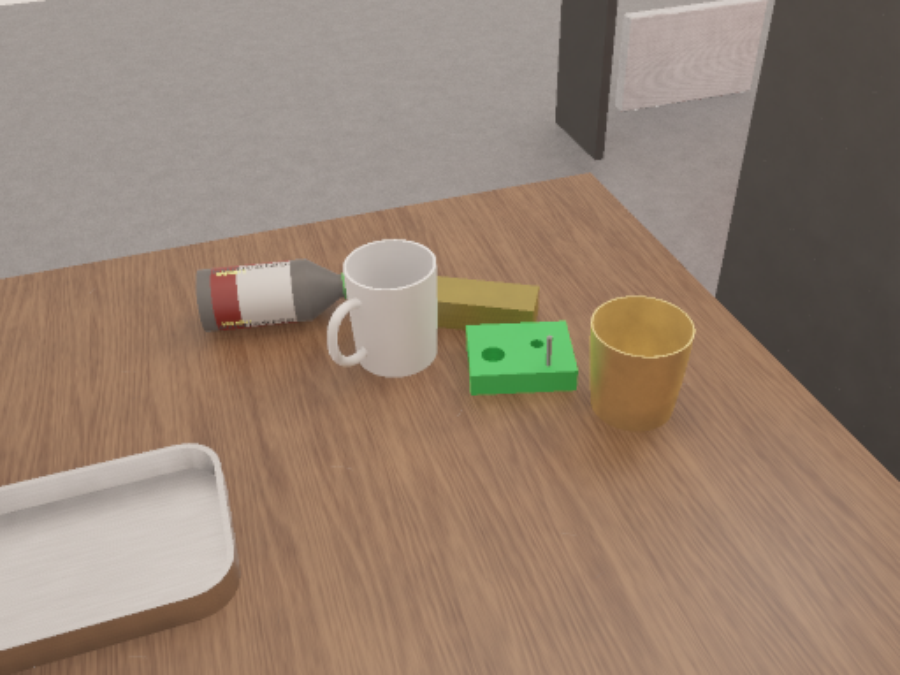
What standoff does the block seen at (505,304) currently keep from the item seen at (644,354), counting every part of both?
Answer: roughly 94 millimeters
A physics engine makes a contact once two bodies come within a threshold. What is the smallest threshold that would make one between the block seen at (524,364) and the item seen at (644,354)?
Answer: roughly 13 millimeters
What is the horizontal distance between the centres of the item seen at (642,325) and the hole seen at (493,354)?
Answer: roughly 140 millimeters
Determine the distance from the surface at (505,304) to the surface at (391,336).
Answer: roughly 138 millimeters
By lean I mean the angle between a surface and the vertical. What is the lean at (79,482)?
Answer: roughly 1 deg
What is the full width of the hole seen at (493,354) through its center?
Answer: roughly 24 millimeters
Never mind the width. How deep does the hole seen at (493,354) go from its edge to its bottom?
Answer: roughly 16 millimeters
